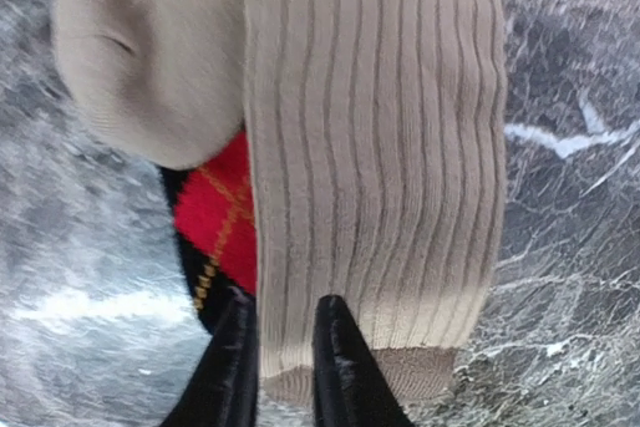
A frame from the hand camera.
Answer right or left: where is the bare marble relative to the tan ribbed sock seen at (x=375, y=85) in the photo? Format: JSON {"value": "left"}
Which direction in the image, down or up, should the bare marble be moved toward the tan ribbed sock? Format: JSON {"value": "up"}
